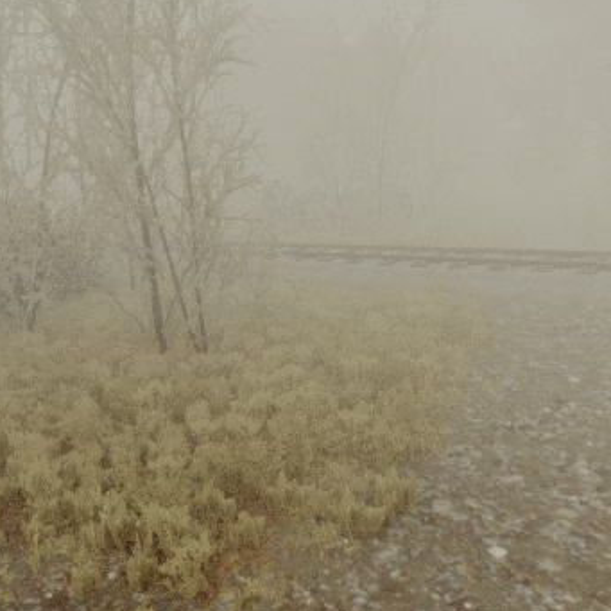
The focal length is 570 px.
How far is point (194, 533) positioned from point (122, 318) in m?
8.50

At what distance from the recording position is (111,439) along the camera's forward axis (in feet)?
27.0

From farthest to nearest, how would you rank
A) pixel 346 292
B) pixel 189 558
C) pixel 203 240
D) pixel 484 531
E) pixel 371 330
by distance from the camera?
pixel 346 292, pixel 371 330, pixel 203 240, pixel 484 531, pixel 189 558

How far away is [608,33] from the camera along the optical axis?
102 feet

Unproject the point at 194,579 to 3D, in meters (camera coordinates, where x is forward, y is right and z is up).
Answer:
(5.61, -1.08, -2.56)

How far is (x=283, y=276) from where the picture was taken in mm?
17164

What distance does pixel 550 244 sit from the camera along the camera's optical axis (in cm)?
2277

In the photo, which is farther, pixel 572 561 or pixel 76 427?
pixel 76 427

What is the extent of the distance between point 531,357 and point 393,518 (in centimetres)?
588

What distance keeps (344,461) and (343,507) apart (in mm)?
1628

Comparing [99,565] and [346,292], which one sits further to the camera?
[346,292]

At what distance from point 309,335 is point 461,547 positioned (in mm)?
5843

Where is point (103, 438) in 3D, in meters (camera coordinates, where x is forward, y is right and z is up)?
(8.20, -2.94, -1.89)

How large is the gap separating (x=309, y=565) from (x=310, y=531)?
0.53 meters

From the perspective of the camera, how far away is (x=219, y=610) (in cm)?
552

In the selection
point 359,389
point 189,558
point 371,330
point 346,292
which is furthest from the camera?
point 346,292

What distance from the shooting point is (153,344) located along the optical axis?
11853 mm

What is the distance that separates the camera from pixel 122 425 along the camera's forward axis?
8.87m

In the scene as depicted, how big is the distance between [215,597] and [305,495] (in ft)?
5.33

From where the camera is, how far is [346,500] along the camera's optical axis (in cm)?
668

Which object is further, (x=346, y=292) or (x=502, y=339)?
(x=346, y=292)

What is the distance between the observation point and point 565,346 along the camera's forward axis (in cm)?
1194

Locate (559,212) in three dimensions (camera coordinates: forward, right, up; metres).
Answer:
(31.95, 13.32, 5.11)
